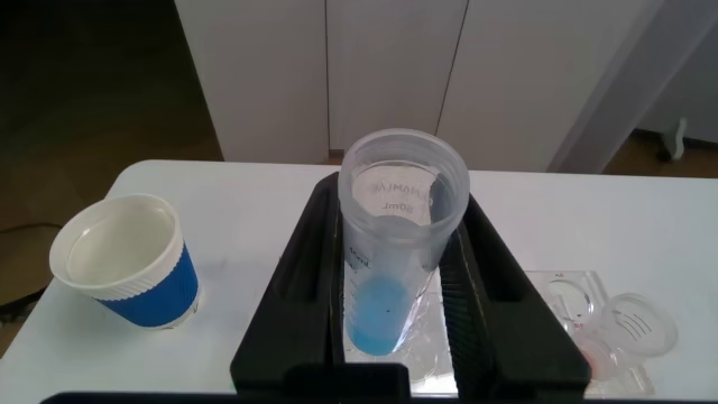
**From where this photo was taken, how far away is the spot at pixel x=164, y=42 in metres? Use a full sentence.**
The camera is separated from the spot at pixel x=164, y=42 by 2.17m.

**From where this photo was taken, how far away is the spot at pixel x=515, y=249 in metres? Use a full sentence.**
The camera is separated from the spot at pixel x=515, y=249 by 0.35m.

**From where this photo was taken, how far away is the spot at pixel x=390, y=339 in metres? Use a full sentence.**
The camera is separated from the spot at pixel x=390, y=339 by 0.14m.

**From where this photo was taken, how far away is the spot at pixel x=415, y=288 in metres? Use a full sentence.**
The camera is separated from the spot at pixel x=415, y=288 by 0.11m.

